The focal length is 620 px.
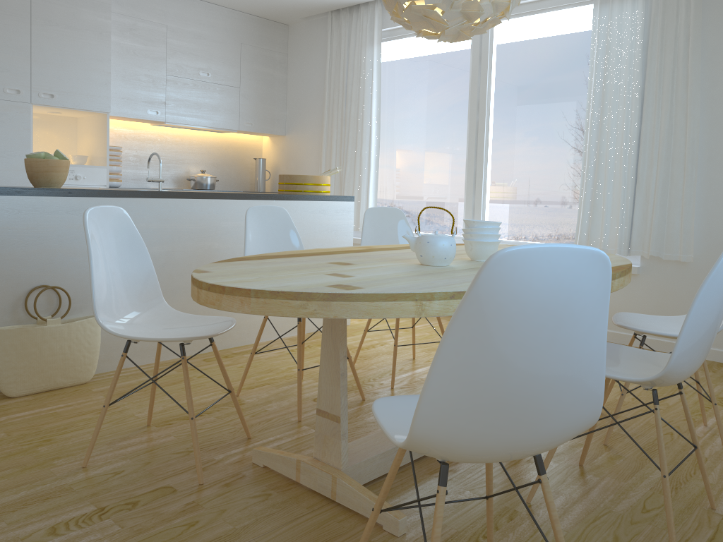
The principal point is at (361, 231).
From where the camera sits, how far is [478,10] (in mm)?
2302

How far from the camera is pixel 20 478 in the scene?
2.07 m

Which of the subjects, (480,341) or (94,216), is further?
(94,216)

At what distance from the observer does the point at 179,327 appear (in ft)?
7.72

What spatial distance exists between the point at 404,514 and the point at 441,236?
0.91 meters

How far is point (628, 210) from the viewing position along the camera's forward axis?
4.12m

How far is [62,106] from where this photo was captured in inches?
187

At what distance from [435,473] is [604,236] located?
2576 millimetres

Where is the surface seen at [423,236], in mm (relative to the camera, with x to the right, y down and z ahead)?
(220, 18, 2223)

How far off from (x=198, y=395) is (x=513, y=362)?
7.02ft

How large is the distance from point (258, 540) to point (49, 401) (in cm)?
153

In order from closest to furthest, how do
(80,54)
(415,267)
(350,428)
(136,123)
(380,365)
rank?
(415,267) → (350,428) → (380,365) → (80,54) → (136,123)

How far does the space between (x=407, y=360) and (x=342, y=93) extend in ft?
10.2

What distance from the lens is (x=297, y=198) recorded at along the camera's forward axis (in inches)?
163

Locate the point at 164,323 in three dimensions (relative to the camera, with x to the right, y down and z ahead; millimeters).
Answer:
(-753, 351, 2384)

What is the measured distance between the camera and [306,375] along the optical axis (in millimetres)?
3310

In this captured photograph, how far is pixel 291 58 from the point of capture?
257 inches

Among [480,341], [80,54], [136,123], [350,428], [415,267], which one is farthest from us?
[136,123]

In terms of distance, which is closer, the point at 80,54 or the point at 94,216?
the point at 94,216

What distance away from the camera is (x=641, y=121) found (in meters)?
4.14

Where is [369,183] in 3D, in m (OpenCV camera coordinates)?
(0.07, -0.44, 5.71)

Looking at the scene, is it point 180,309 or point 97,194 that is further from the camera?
point 180,309

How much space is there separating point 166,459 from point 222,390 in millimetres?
780
